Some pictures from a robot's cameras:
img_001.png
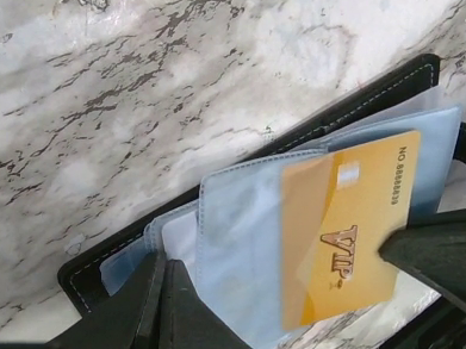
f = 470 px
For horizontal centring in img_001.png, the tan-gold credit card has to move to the left.
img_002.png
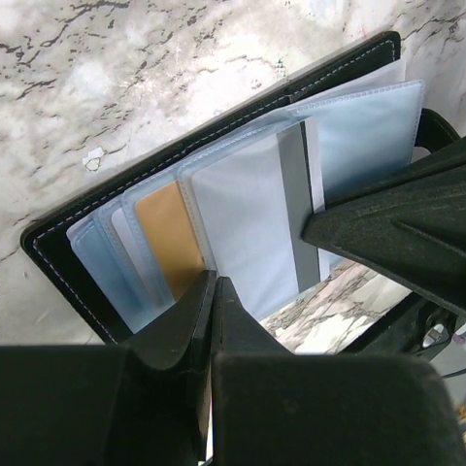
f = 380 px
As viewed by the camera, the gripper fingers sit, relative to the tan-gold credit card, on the right.
